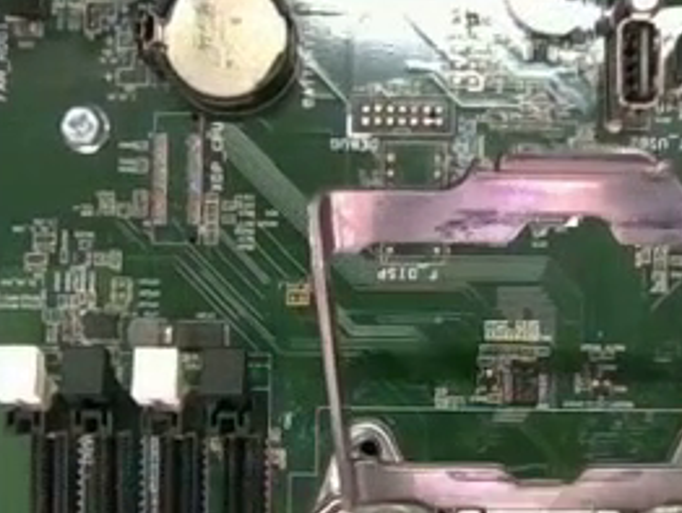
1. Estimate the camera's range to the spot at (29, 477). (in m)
0.172 meters.
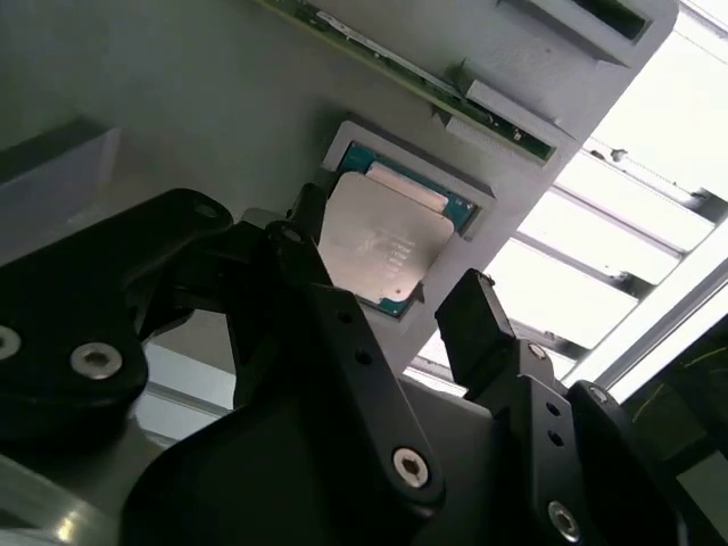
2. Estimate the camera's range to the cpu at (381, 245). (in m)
0.157 meters.
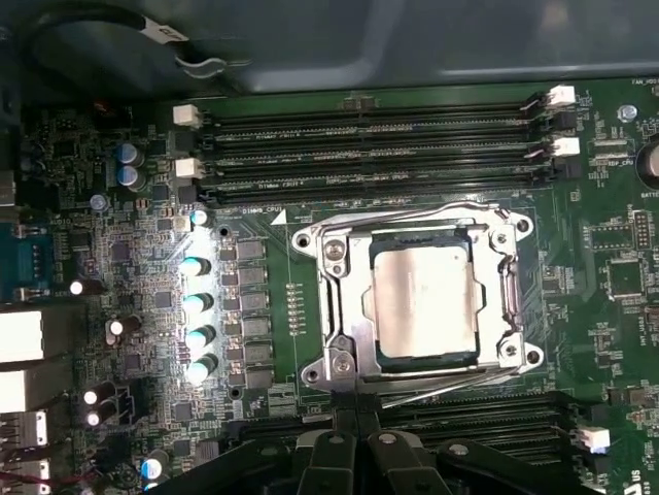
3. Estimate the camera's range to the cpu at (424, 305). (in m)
0.166 meters.
